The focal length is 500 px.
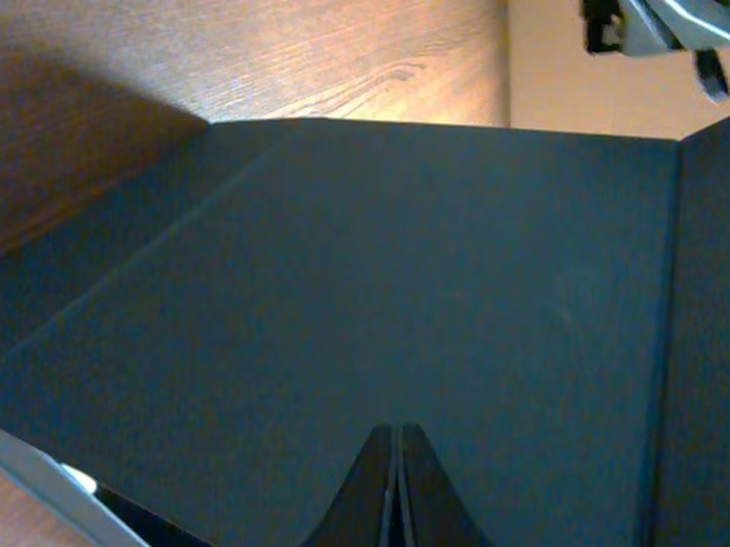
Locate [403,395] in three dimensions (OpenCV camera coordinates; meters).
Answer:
(0.010, 0.032, 0.129)

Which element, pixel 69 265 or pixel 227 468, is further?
pixel 69 265

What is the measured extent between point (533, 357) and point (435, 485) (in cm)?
7.1

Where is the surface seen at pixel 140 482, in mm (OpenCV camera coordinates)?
(-55, 52, 125)

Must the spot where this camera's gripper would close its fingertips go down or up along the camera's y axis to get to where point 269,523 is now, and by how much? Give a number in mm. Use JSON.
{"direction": "down", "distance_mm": 21}

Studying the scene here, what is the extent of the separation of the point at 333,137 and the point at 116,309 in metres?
0.138

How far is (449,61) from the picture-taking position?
24.45 inches

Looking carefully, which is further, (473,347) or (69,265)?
(69,265)

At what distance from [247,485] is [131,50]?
243mm

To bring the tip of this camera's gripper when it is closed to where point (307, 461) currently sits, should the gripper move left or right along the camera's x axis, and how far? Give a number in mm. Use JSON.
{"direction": "left", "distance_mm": 20}

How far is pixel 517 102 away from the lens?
88.0cm

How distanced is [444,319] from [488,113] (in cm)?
71.3

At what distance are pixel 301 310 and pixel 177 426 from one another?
0.166ft

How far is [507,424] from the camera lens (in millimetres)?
116

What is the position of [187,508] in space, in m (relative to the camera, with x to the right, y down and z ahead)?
(-0.041, 0.054, 0.117)

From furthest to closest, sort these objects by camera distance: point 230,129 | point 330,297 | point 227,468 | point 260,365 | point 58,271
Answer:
point 230,129, point 58,271, point 330,297, point 260,365, point 227,468

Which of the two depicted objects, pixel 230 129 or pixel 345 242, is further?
pixel 230 129

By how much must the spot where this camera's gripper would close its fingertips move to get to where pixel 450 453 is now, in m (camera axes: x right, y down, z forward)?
(0.014, 0.008, 0.019)

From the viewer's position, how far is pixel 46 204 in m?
0.242

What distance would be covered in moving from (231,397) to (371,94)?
0.392 m

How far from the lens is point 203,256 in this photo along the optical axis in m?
0.203

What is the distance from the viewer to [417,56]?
0.541 metres

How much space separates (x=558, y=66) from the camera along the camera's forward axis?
81.2 centimetres

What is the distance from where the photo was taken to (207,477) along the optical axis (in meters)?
0.122

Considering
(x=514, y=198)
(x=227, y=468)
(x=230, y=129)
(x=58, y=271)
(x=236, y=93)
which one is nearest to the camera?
(x=227, y=468)

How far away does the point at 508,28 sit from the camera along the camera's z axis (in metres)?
0.806

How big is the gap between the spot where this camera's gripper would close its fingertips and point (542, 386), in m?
0.047
